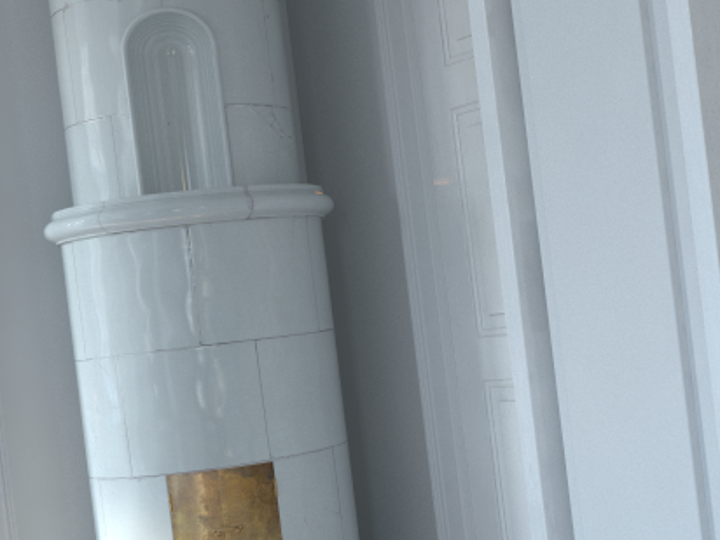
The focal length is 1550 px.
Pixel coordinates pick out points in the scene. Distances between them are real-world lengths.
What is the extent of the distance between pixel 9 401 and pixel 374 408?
104cm

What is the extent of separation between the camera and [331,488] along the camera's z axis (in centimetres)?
418

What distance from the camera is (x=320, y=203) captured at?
423 cm

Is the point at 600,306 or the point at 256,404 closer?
the point at 600,306

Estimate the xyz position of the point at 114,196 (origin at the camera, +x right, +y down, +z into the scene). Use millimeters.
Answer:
(-632, -190, 4139)

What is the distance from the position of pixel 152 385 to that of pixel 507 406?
0.91 m

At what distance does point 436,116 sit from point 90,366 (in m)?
1.12

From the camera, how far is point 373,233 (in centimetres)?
458

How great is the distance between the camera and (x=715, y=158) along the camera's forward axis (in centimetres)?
158

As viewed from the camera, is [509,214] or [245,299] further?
[245,299]

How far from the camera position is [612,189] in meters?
1.73

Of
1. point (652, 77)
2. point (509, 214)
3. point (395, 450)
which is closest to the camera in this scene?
point (652, 77)

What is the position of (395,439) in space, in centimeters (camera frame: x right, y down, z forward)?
(11, 50, 458)

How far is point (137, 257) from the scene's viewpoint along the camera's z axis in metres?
4.05

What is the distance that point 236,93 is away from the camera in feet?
13.6

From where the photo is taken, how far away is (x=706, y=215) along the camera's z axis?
1.58 metres

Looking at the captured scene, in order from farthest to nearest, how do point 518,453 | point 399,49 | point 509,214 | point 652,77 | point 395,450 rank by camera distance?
point 395,450
point 399,49
point 518,453
point 509,214
point 652,77

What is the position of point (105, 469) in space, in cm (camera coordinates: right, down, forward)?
(-66, 52, 415)

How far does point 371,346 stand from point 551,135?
287cm

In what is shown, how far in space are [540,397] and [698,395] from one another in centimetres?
27

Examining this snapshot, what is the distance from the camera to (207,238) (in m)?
4.04

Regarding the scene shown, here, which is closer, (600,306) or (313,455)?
(600,306)

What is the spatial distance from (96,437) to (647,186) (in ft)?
8.99
